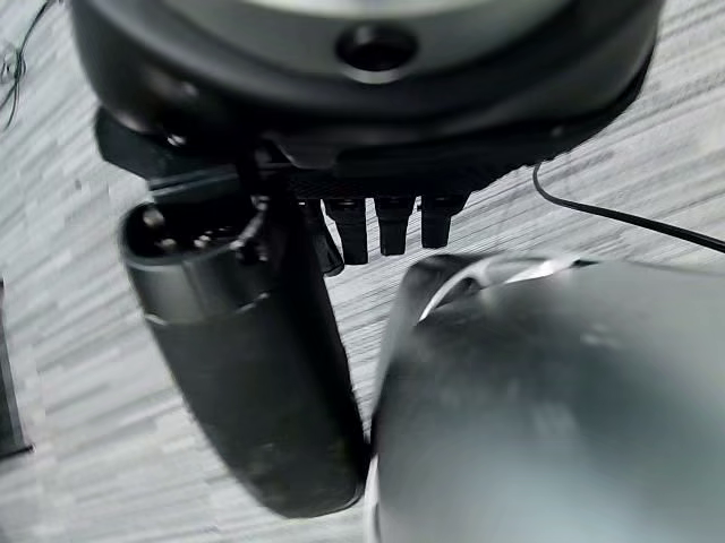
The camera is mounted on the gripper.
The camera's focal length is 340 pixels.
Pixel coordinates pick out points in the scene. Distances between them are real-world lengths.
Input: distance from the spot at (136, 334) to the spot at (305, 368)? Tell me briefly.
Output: 99.0 cm
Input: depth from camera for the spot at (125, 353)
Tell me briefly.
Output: It's roughly 88.4 cm from the lens.
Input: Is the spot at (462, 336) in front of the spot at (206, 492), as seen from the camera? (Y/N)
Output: Y
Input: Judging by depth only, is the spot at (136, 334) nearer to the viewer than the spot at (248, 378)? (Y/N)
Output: N
